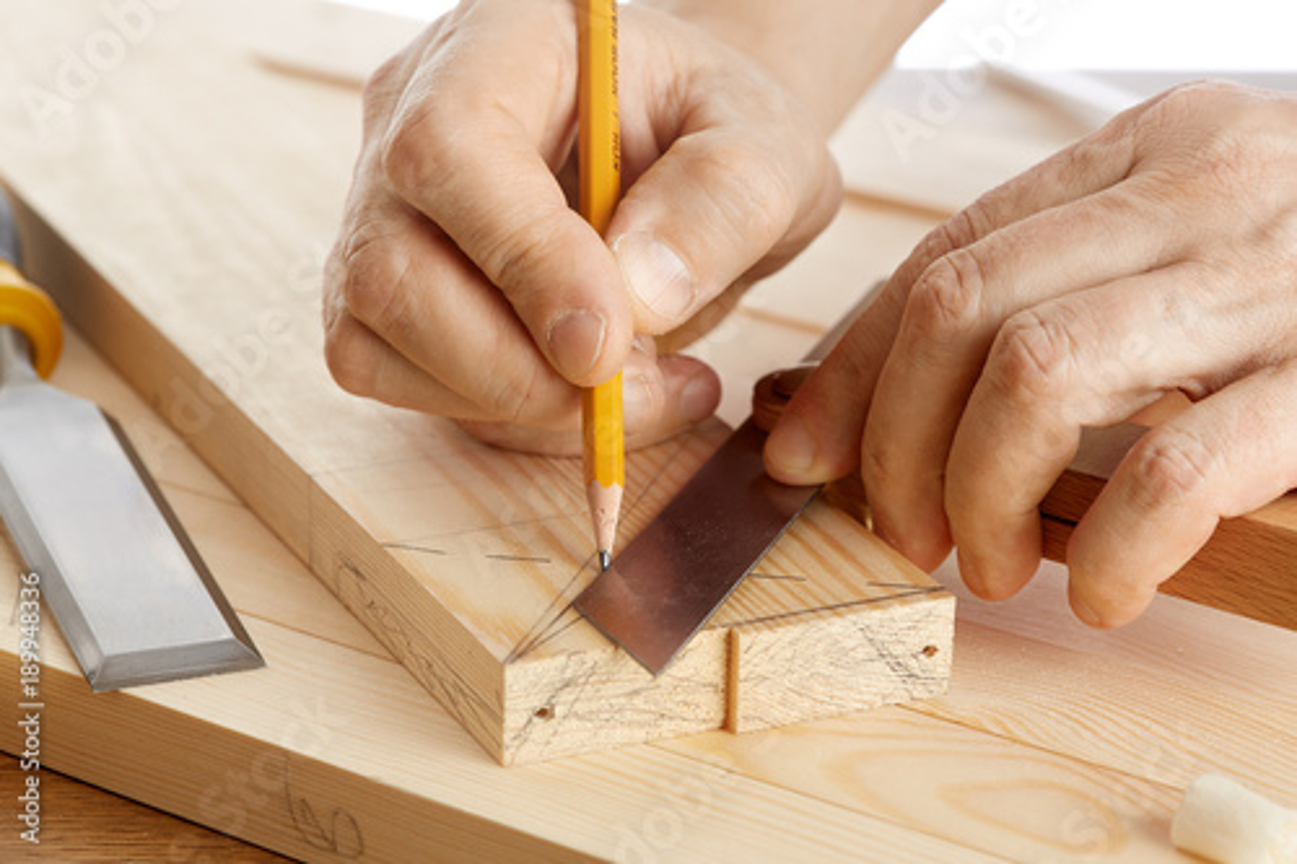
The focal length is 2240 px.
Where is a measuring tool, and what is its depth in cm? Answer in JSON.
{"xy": [699, 543], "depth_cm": 38.6}
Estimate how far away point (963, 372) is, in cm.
38.2
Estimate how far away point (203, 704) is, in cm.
37.0
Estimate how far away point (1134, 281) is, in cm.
37.0
